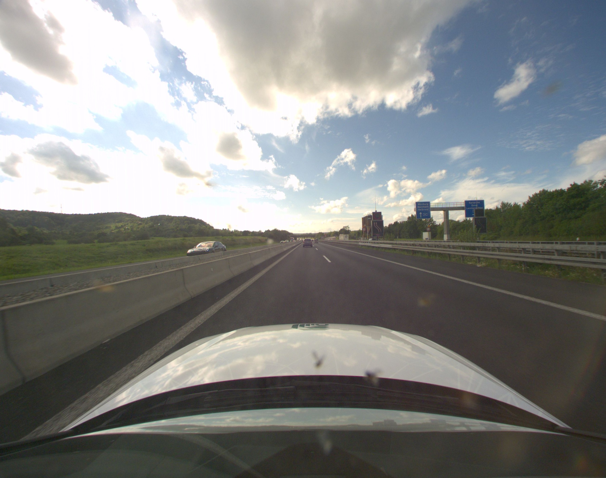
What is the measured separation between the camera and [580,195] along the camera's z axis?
42.4 m

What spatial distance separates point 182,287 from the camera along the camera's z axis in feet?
19.0

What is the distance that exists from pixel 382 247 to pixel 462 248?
549 inches

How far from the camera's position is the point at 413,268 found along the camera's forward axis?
11024 mm

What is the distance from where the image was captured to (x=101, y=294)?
3.63 meters

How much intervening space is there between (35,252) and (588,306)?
38.1m

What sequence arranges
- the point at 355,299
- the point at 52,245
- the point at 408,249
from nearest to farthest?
the point at 355,299 → the point at 408,249 → the point at 52,245

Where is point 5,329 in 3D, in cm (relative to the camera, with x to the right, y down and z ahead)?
(-330, 99, 248)

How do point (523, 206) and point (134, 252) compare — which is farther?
point (523, 206)

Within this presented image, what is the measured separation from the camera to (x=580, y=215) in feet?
134

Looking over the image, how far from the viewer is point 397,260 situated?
15160 millimetres

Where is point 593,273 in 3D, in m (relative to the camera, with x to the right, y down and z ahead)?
(9.75, 1.22, 7.73)

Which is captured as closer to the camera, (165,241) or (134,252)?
(134,252)

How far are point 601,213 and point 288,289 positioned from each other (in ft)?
178

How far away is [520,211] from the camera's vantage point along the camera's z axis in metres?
60.7

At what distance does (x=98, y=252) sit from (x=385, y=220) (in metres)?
37.7

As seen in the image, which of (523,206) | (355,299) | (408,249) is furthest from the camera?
(523,206)

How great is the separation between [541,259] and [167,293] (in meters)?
13.1

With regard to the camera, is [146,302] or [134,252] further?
[134,252]

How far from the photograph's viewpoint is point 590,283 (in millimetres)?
7357

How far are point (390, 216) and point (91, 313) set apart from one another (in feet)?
115

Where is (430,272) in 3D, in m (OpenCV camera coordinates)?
(5.25, 1.48, 9.64)

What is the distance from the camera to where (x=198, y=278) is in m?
6.82
